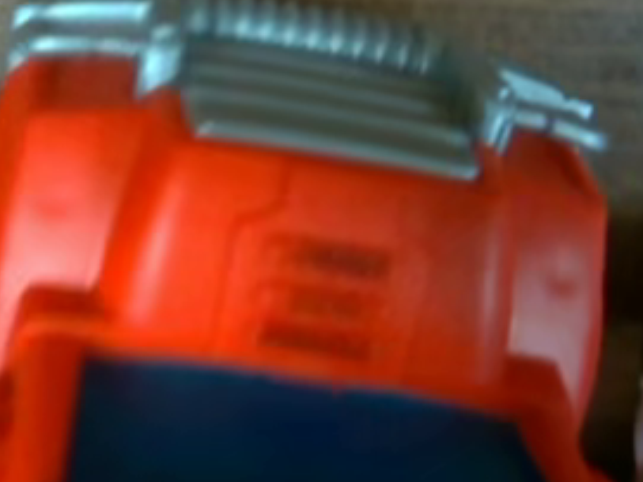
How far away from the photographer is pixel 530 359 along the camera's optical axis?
0.07 metres

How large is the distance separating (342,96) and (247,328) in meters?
0.02

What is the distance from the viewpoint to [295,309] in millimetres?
63

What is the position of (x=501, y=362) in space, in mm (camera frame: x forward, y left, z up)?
(70, -15, -10)

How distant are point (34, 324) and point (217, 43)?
0.103 ft

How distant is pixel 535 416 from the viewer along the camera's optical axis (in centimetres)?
7.1

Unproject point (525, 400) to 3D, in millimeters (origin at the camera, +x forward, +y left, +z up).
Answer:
(71, -17, -13)

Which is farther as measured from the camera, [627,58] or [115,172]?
[627,58]

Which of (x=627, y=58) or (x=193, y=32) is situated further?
(x=627, y=58)

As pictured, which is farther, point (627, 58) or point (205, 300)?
point (627, 58)

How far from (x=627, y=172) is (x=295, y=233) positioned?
6.1 centimetres

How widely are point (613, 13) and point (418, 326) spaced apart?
0.178ft

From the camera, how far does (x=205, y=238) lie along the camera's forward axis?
0.06 meters

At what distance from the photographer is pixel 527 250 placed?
0.07 metres

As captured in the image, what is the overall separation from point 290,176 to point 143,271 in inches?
0.55

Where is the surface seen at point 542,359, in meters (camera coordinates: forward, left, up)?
(0.075, -0.019, -0.010)

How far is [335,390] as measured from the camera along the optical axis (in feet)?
0.21

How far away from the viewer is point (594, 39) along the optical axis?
9.9 centimetres

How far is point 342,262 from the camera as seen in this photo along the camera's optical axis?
6.3cm

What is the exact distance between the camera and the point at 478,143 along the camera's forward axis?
0.07 metres

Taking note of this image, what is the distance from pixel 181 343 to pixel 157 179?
1.3 cm
